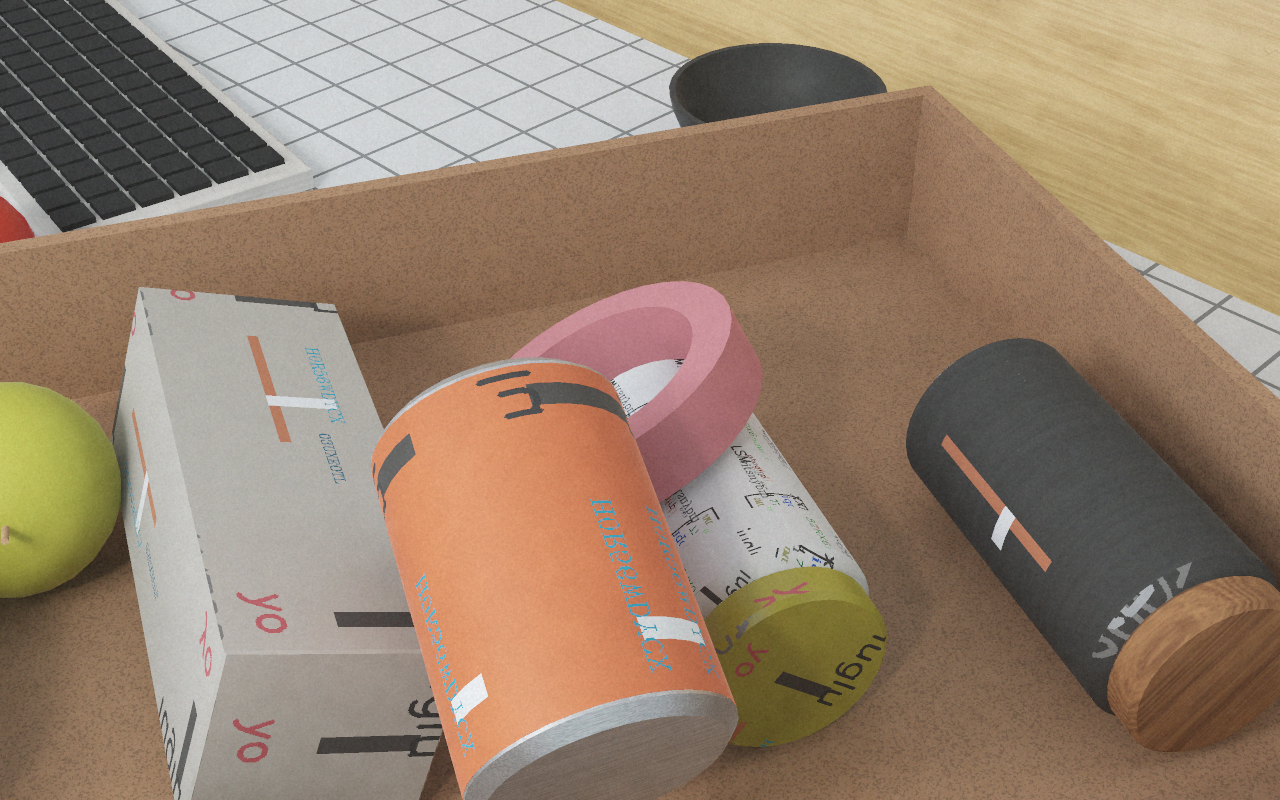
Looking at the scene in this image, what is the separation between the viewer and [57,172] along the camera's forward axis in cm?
81.2

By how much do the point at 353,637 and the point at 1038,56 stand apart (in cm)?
63.7

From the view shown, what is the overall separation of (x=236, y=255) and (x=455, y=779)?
251mm

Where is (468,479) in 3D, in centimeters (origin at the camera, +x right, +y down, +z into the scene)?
(-4.5, 2.1, 43.9)

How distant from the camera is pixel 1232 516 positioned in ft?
1.946

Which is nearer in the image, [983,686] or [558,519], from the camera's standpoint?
[558,519]

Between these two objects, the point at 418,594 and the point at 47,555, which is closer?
the point at 418,594

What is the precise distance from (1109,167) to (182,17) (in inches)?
21.39

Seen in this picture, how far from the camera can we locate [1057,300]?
0.674 meters

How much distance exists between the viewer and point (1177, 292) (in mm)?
757

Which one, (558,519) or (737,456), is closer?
(558,519)

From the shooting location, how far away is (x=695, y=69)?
0.856m

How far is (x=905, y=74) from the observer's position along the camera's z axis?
1.041 meters

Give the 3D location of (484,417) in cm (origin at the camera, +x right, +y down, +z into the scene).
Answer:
(-4.1, 0.5, 44.7)

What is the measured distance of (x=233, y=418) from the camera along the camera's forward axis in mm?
543

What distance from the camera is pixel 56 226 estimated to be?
0.772m

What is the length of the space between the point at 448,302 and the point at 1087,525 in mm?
304
